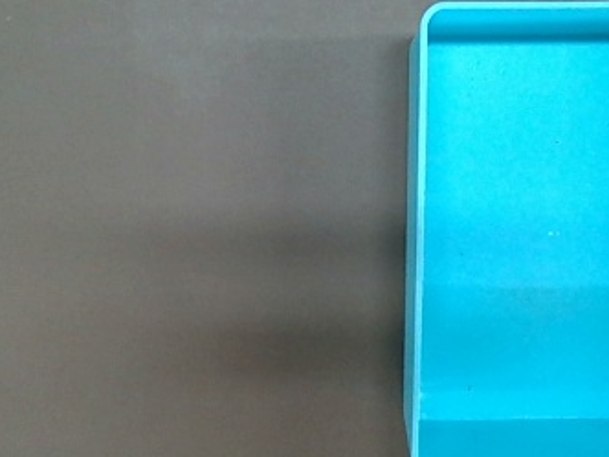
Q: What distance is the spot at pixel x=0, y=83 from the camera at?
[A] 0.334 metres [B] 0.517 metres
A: B
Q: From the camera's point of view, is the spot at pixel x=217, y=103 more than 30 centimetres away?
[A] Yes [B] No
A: A
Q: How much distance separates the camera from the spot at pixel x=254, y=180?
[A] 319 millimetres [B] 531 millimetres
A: B
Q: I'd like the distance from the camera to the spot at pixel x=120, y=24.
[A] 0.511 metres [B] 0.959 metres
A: A
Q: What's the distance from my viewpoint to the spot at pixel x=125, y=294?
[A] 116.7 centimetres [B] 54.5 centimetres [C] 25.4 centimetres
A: B
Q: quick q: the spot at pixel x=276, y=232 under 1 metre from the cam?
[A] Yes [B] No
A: A
